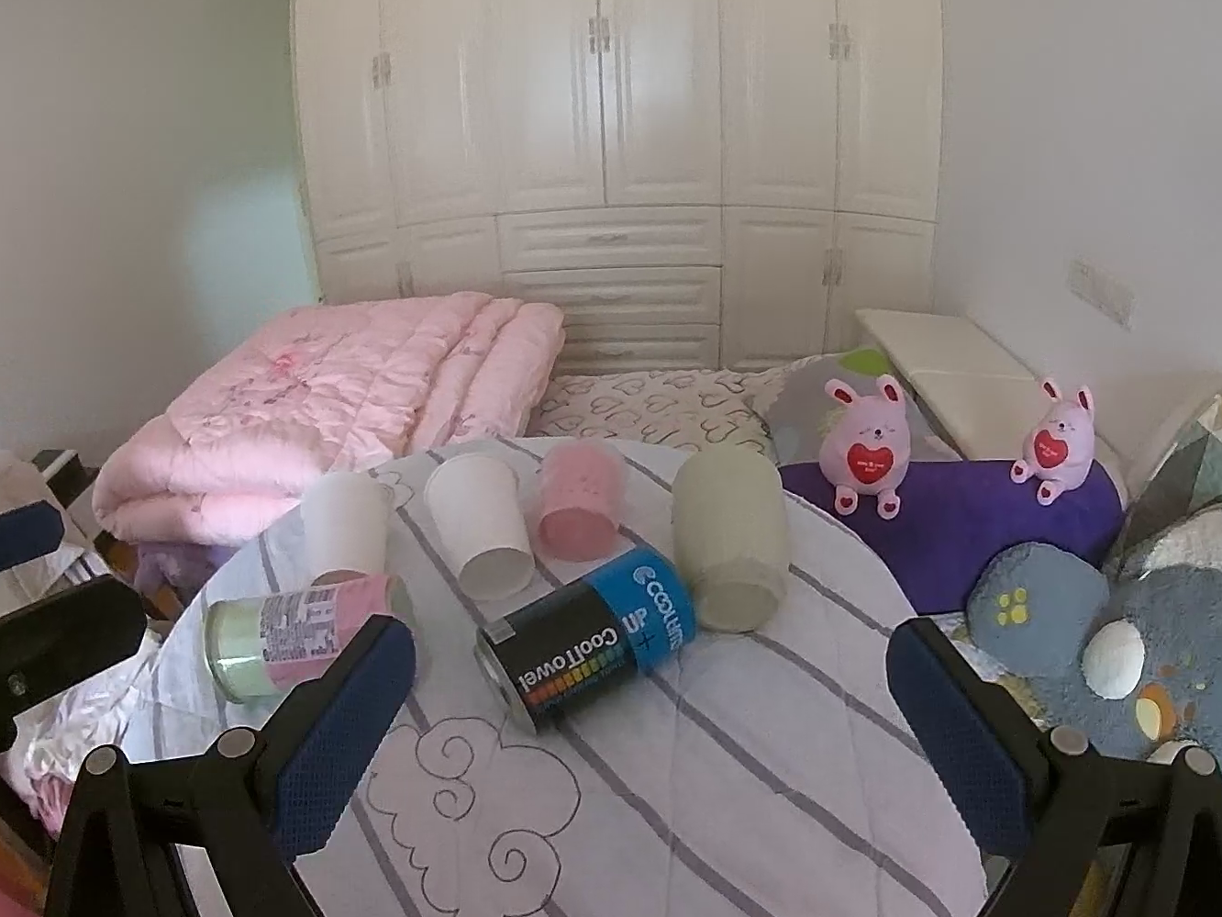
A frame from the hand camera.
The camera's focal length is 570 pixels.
> Is the purple cushion at x=961, y=522 closer to the image's left edge than to its right edge? Return JSON.
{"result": "no"}
> If someone looks at this photo as it is, which side, left or right, should they search for the purple cushion at x=961, y=522? Return JSON.
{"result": "right"}
